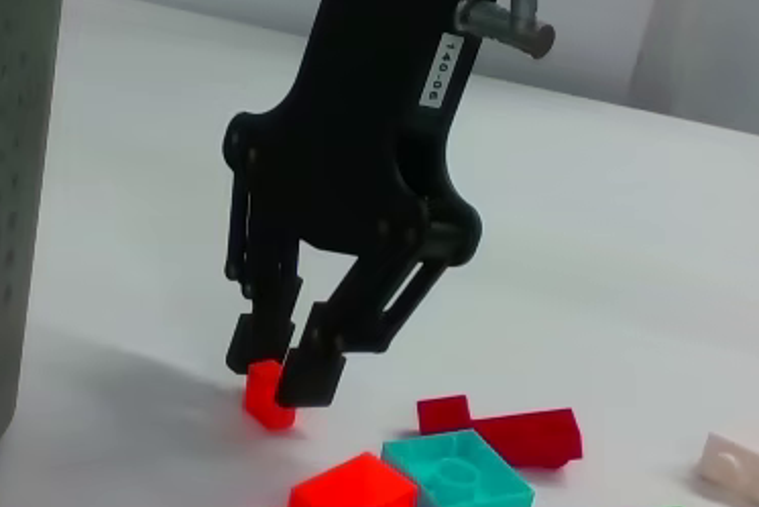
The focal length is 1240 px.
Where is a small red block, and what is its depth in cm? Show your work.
Pixel: (267, 391)
Edge pixels: (256, 362), (275, 433)
Span in pixels = √((275 − 256)² + (433 − 362)²) = 73 px
Real span ≈ 2.2 cm
Distance = focal length × real span ÷ span in pixels = 1240 × 2.2 ÷ 73 = 37.4 cm
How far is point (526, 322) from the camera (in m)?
0.47
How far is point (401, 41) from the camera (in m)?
0.31
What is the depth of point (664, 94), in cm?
81.2
